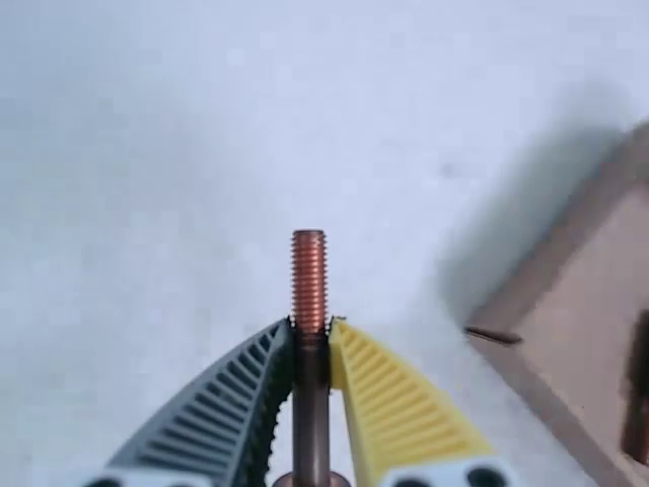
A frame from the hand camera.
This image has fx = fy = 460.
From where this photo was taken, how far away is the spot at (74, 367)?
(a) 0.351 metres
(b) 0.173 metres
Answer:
b
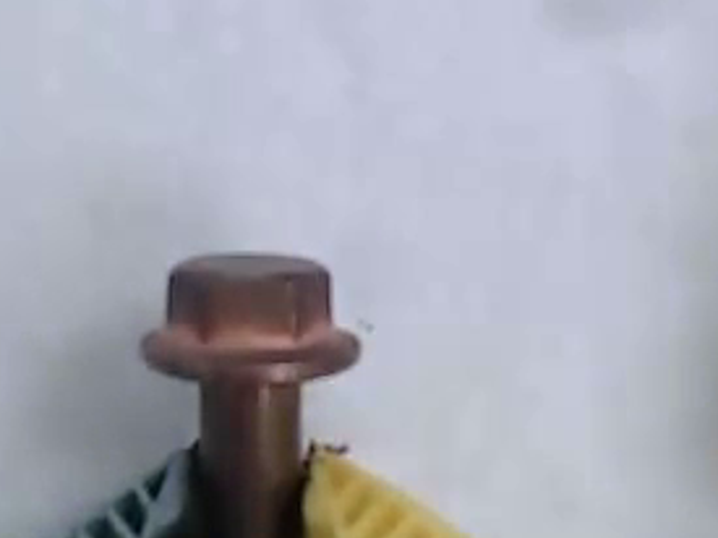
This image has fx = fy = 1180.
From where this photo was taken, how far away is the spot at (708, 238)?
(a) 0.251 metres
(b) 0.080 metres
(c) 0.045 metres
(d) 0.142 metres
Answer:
d
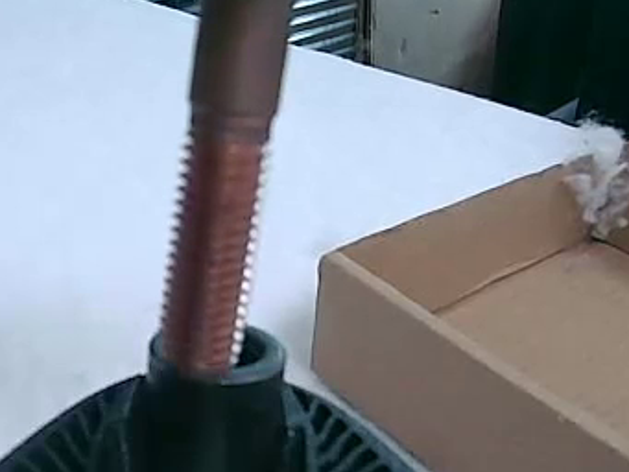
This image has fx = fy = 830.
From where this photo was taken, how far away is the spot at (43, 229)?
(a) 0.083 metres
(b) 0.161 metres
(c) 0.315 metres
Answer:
c
